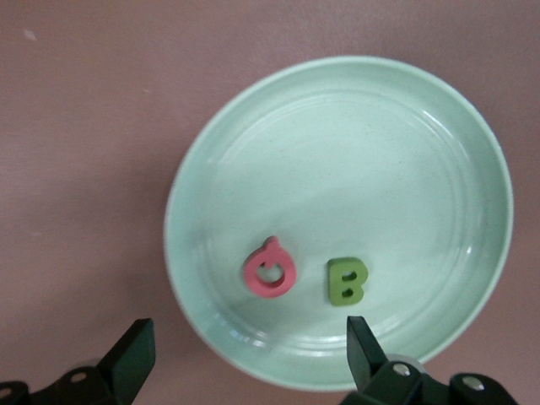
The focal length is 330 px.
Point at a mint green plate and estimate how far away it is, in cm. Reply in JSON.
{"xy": [439, 151], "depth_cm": 19.3}
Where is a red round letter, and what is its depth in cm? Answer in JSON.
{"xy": [270, 270], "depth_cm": 20.7}
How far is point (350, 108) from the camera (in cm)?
18.5
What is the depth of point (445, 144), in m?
0.191
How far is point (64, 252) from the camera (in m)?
0.199
